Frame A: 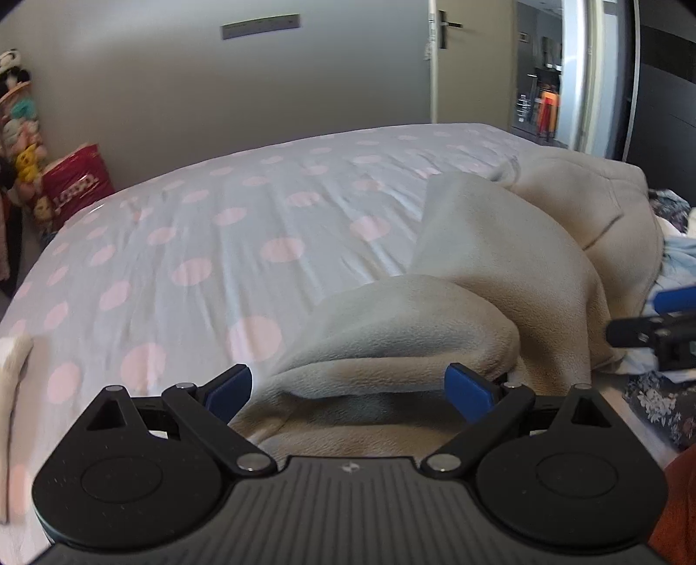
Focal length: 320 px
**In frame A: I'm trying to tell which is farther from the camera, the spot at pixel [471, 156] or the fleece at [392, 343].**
The spot at pixel [471, 156]

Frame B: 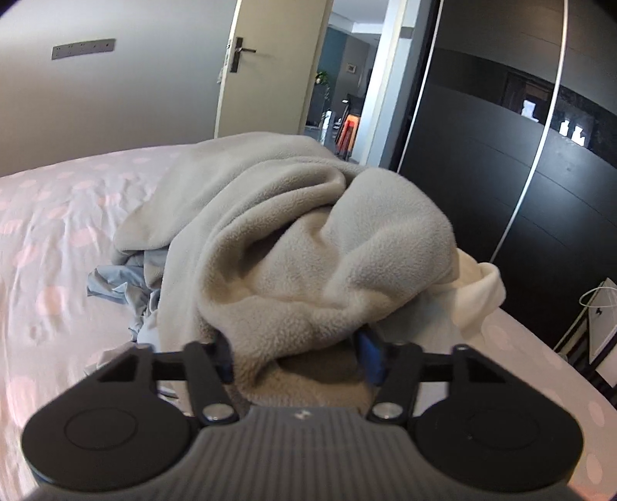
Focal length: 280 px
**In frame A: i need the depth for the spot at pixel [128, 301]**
0.417 metres

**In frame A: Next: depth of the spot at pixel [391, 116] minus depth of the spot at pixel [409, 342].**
1.517 metres

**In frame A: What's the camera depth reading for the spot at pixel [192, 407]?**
0.082 metres

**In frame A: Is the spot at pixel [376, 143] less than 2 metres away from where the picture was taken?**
Yes

